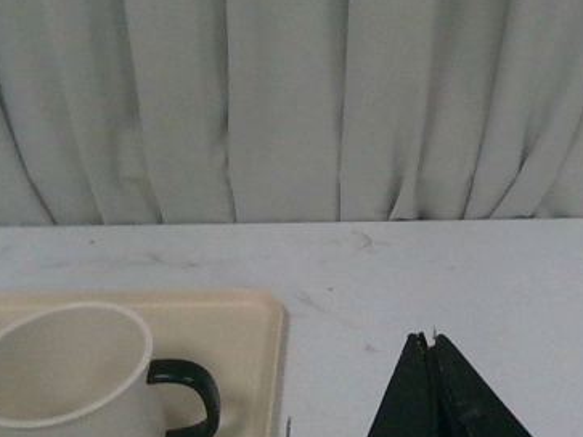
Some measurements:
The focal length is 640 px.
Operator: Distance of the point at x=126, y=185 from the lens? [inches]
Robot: 24 inches or so.
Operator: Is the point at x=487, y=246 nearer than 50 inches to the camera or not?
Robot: Yes
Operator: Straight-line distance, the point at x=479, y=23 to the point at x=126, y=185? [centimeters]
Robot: Roughly 34 centimeters in a straight line.
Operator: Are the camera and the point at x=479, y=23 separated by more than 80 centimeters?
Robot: No
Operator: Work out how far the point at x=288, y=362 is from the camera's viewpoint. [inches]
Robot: The depth is 18 inches.
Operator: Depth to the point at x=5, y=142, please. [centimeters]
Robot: 57 centimeters.
